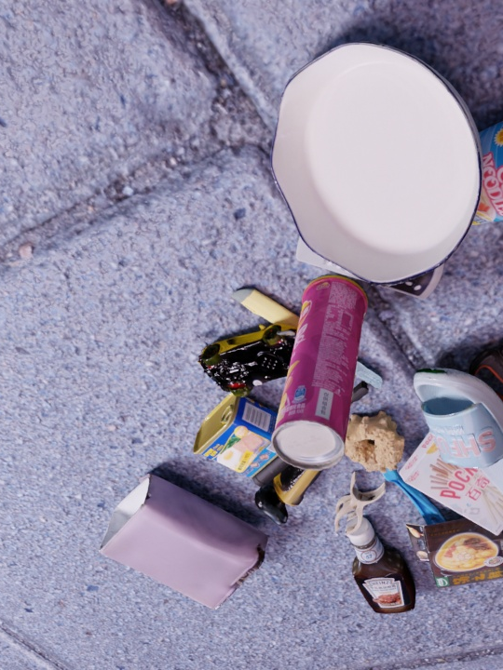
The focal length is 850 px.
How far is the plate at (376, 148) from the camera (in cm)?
74.1
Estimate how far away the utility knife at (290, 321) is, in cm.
96.7
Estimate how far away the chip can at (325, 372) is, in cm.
85.8
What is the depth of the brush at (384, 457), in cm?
110.4
